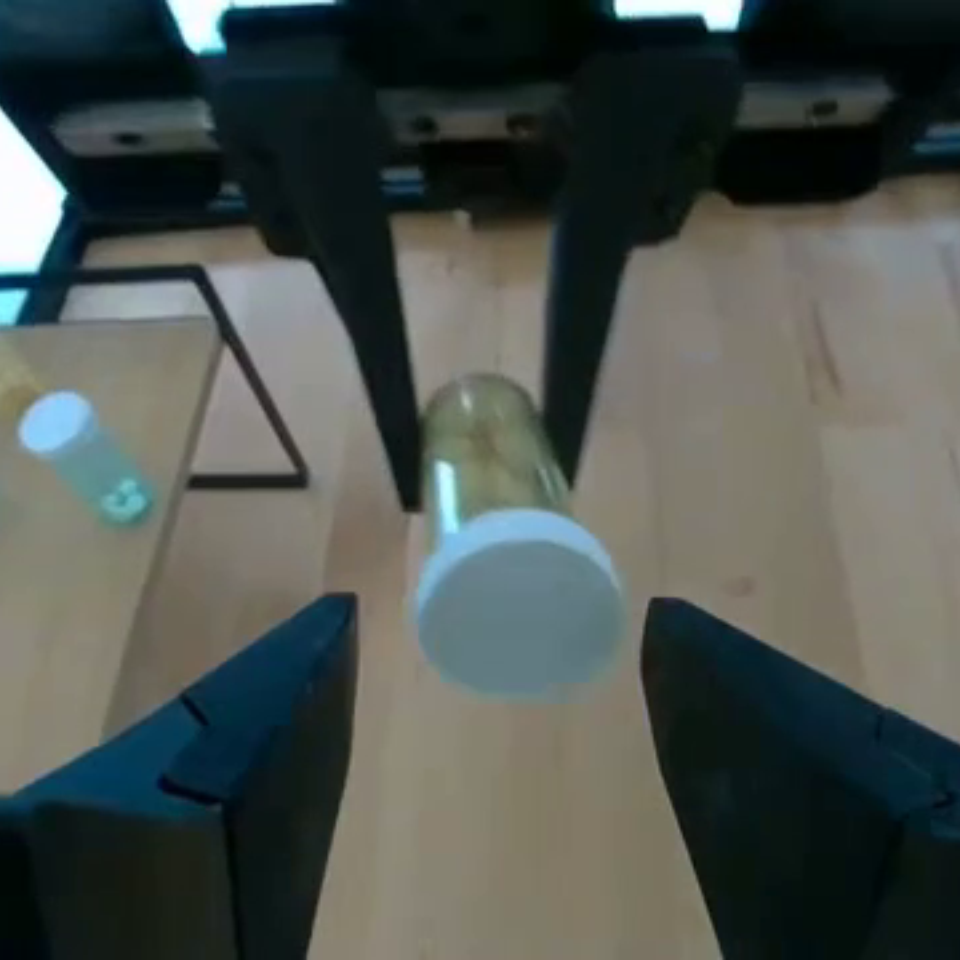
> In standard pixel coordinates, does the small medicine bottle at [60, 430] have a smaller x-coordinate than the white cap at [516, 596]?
yes
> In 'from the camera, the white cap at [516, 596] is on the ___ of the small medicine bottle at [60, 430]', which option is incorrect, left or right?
left
